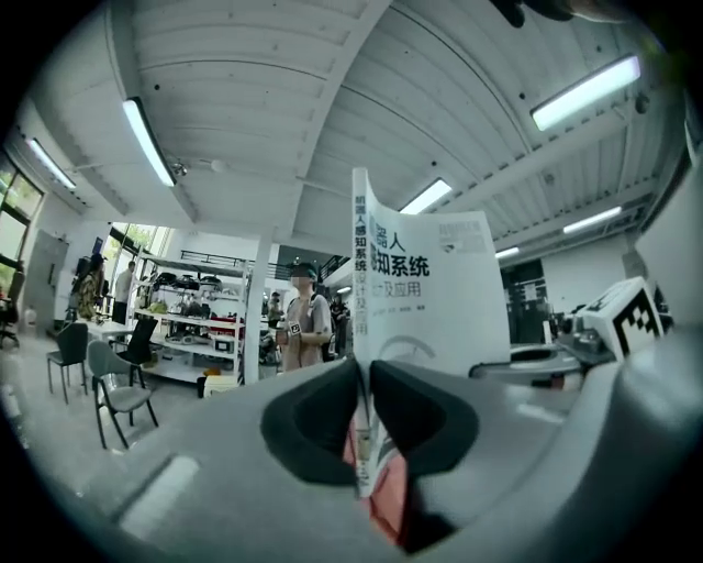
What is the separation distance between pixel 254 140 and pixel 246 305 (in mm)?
2288

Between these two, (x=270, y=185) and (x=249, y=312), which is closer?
(x=270, y=185)

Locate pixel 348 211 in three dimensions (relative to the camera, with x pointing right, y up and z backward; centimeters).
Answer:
(-12.9, 108.3, -251.7)

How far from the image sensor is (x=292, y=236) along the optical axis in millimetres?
3007

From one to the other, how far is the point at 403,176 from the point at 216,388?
3.12 m

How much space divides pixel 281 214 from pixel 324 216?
72.7cm

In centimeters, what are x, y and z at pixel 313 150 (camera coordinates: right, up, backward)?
(-41.0, 123.1, -131.2)

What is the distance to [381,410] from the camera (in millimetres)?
92

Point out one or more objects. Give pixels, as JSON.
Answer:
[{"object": "book", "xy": [435, 287]}]

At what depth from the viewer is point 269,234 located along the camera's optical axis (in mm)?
2797

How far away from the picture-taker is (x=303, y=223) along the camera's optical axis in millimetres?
2823

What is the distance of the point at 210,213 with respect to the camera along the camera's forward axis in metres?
2.26

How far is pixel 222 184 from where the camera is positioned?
171.7cm

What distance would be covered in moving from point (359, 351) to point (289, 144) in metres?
2.02

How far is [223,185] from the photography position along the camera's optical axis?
173.8cm

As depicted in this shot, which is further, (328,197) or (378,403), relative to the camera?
(328,197)

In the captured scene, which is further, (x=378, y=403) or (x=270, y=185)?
(x=270, y=185)

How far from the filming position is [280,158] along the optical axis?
1.51 metres
